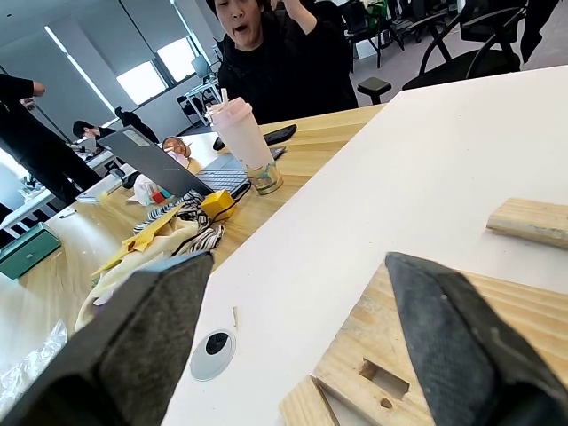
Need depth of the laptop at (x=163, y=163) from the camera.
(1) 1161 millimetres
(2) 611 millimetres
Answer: (2)
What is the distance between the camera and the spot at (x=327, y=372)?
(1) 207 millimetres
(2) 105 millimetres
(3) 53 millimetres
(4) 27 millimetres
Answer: (1)
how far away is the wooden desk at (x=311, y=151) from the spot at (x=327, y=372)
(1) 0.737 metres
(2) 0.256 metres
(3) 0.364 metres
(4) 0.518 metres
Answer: (4)
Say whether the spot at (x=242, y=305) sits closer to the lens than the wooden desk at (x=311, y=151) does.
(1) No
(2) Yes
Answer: (2)
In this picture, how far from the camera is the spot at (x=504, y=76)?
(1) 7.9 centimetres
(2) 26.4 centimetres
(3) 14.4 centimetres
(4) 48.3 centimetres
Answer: (4)
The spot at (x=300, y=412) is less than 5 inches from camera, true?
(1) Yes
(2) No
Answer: (2)
